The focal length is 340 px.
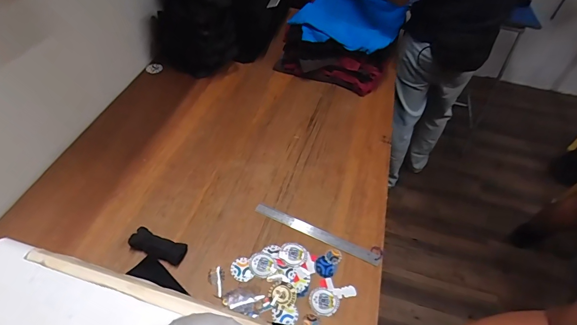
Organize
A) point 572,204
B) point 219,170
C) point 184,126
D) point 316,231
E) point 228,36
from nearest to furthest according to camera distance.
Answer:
point 316,231 < point 219,170 < point 184,126 < point 228,36 < point 572,204

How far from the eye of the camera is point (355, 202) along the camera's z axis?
929 millimetres

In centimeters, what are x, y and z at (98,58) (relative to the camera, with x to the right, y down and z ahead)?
(-55.7, -30.4, 100.9)

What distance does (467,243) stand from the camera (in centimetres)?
180.5

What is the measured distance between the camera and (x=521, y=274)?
1772mm

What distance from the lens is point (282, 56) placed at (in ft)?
4.15

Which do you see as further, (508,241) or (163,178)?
(508,241)

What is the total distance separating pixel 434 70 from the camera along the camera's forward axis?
1.42m

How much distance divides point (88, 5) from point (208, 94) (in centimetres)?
40.6

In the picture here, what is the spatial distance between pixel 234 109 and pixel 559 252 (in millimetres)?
1679

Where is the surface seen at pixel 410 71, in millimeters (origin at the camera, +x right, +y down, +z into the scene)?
(502, -374, 1423)

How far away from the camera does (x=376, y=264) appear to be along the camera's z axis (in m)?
0.82

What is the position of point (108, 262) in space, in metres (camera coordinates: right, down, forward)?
(-0.409, 0.227, 0.783)

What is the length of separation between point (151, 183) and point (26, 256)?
36.0 cm

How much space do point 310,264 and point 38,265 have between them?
1.724 feet

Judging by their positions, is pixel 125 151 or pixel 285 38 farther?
pixel 285 38

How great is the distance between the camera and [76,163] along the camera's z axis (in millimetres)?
976

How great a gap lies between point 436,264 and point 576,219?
61.1 centimetres

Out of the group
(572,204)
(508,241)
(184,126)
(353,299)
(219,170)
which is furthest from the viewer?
(508,241)

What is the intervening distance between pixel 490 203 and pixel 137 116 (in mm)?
1853

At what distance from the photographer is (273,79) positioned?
1.27 meters

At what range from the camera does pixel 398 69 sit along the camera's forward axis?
1410 mm

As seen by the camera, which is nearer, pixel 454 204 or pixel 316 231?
pixel 316 231
